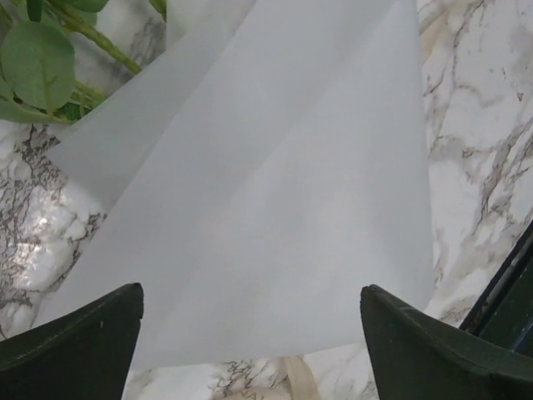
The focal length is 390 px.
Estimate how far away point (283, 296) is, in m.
0.248
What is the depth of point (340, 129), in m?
0.228
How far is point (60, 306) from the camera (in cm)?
21.1
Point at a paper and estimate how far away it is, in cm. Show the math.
Pixel: (278, 199)
Edge pixels: (220, 55), (239, 358)
Size in the image = sqrt((239 - 220)^2 + (358 - 55)^2) = 304 px
True size ≈ 18.1 cm
Depth = focal length * true size / size in the image = 390 * 18.1 / 304 = 23.2 cm
